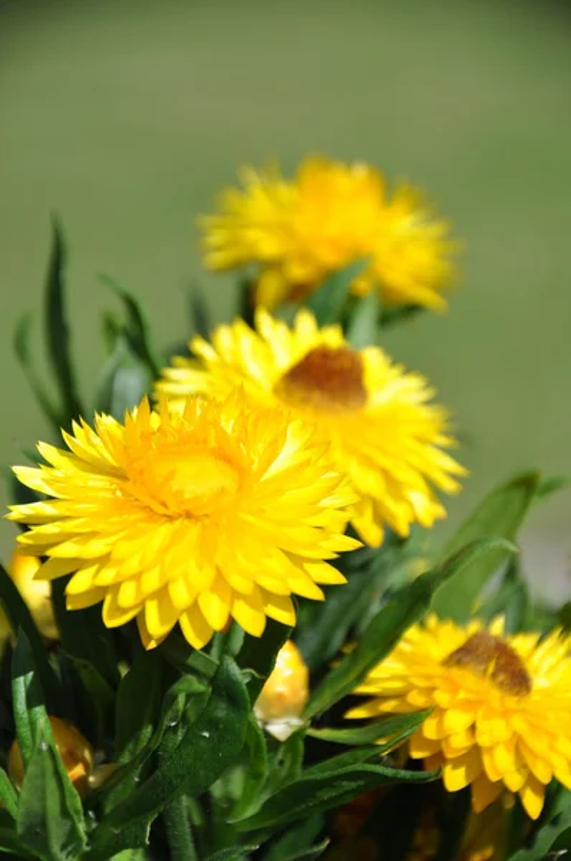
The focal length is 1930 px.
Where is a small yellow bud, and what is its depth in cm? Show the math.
Pixel: (284, 693)
Endpoints: (276, 736), (293, 643)
Apparent span = sqrt((293 - 276)**2 + (736 - 643)**2) = 95 px
True span ~ 1.7 cm
Distance from the camera = focal length * true span / apparent span = 1930 * 1.7 / 95 = 34.5 cm
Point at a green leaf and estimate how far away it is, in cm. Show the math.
Pixel: (40, 768)
Endpoints: (20, 630), (58, 857)
Apparent span = sqrt((58 - 20)**2 + (857 - 630)**2) = 230 px
True span ~ 3.6 cm
Distance from the camera = focal length * true span / apparent span = 1930 * 3.6 / 230 = 30.2 cm
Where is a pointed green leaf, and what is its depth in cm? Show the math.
Pixel: (395, 624)
Endpoints: (304, 712), (499, 540)
Apparent span = sqrt((499 - 304)**2 + (712 - 540)**2) = 260 px
True span ~ 4.5 cm
Distance from the camera = focal length * true span / apparent span = 1930 * 4.5 / 260 = 33.4 cm
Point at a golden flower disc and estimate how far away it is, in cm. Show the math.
Pixel: (190, 515)
Endpoints: (12, 518), (347, 515)
Apparent span = sqrt((347 - 12)**2 + (518 - 515)**2) = 335 px
True span ~ 5.4 cm
Distance from the camera = focal length * true span / apparent span = 1930 * 5.4 / 335 = 31.1 cm
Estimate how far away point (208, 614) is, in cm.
29.9
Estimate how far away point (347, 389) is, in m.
0.395
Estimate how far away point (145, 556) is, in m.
0.305
